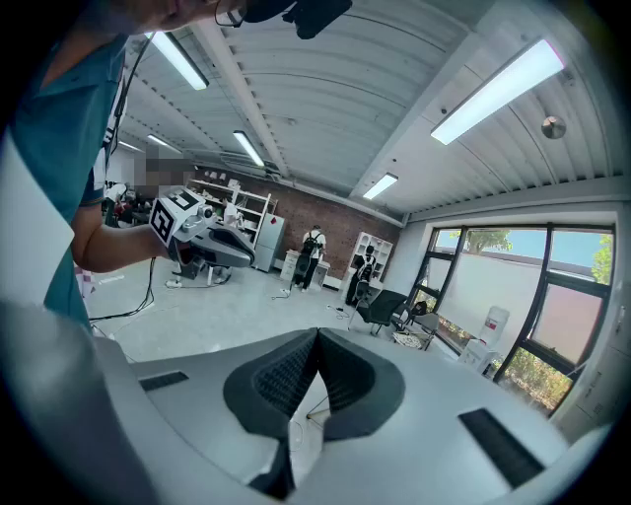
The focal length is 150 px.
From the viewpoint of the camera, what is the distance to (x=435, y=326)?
2351 mm

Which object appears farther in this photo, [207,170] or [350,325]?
[207,170]

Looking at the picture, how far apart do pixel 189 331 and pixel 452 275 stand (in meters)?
5.176

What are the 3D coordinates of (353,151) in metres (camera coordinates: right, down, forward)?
(0.730, -2.048, 2.718)

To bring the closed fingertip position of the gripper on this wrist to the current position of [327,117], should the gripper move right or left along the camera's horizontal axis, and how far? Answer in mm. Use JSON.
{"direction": "right", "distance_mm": 164}

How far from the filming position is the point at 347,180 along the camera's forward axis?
4.150 meters

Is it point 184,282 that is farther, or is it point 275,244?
point 275,244

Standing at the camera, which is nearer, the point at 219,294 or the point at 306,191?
the point at 219,294

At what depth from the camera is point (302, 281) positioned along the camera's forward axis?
451.2 centimetres

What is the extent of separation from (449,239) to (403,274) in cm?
176.9

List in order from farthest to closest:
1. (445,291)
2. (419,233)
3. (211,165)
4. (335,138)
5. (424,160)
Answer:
1. (211,165)
2. (419,233)
3. (445,291)
4. (335,138)
5. (424,160)

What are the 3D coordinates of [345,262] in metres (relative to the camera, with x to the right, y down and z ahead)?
(0.990, 0.471, 5.325)

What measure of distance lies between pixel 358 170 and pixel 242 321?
13.332 ft

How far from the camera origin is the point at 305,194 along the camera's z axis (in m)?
5.108

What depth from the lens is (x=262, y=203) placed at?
5.008m

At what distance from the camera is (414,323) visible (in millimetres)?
3001

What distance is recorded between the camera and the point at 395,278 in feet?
15.599

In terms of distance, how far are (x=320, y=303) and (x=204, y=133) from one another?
597.4cm

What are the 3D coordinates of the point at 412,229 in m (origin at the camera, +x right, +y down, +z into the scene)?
(3.242, -0.708, 4.594)

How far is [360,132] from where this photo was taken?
82.82 inches

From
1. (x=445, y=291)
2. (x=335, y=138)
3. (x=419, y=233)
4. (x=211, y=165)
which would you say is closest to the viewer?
(x=335, y=138)

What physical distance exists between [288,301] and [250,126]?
13.437 ft

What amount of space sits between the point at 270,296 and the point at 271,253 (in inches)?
65.39

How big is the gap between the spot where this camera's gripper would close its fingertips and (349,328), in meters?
3.328

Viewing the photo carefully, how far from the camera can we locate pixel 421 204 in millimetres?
3774

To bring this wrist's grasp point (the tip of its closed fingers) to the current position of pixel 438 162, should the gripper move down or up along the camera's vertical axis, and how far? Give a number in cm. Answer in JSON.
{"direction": "up", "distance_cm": 158.3}

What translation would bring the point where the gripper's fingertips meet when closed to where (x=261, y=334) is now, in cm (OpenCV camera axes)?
(-84.7, 123.2, 188.2)
